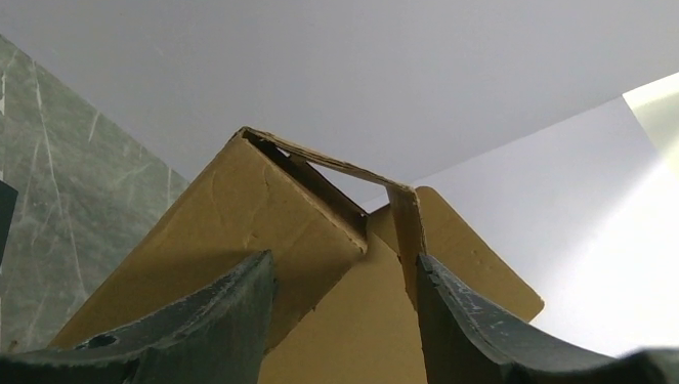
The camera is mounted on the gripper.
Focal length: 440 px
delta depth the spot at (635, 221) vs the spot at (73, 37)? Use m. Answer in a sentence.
The spot at (635, 221) sits 0.369 m further back.

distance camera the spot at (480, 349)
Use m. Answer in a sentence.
That's 0.068 m.

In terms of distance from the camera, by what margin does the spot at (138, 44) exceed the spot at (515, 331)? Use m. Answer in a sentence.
That's about 0.430 m.

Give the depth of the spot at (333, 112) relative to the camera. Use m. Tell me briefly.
Roughly 0.712 m.

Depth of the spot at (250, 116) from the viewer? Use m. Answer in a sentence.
Its depth is about 0.663 m.

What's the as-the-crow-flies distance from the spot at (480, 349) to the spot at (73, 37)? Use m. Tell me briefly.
About 0.541 m.

